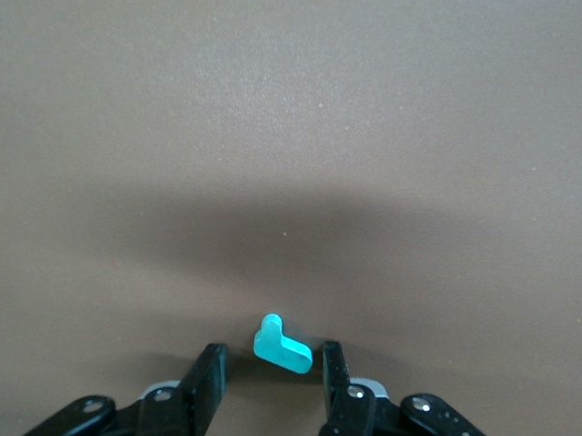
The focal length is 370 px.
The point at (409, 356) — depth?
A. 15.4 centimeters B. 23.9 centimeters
A. 15.4 centimeters
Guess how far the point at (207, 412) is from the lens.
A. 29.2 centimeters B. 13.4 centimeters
B. 13.4 centimeters
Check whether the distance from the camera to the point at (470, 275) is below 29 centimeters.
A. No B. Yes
B. Yes
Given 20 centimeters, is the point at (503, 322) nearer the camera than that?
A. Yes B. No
A. Yes
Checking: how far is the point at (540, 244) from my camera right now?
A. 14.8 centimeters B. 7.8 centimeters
A. 14.8 centimeters
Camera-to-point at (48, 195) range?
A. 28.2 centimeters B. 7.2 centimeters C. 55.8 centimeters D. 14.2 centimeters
D. 14.2 centimeters
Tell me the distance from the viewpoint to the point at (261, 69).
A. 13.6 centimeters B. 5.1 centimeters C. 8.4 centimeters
A. 13.6 centimeters
